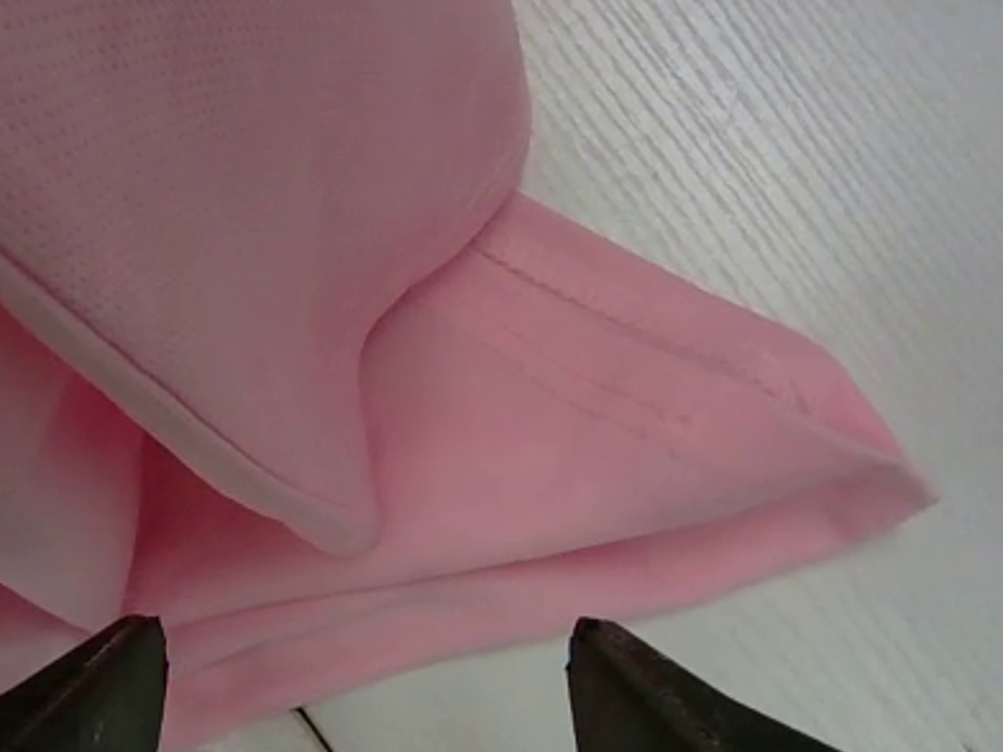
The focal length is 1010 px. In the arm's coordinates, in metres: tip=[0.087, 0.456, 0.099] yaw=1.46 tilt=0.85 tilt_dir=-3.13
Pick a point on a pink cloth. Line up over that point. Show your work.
Pink cloth: at (55, 262)
Going straight down, the gripper lands at: (419, 585)
Gap right in the image ~ -0.022 m
Gap up in the image ~ 0.046 m
Image right, in the arm's axes = (cos(yaw), sin(yaw)) = (cos(1.46), sin(1.46)) = (0.111, 0.994)
Image up, in the arm's axes = (-sin(yaw), cos(yaw)) = (-0.994, 0.111)
Move = gap right * image right + gap up * image up = -0.022 * (0.111, 0.994) + 0.046 * (-0.994, 0.111) = (-0.048, -0.017) m
New position = tip + move = (0.087, 0.456) + (-0.048, -0.017) = (0.039, 0.439) m
Length of the move = sqrt((-0.048)**2 + (-0.017)**2) = 0.051 m
Lined up already (within 0.02 m)? 0.051 >= 0.02, so no
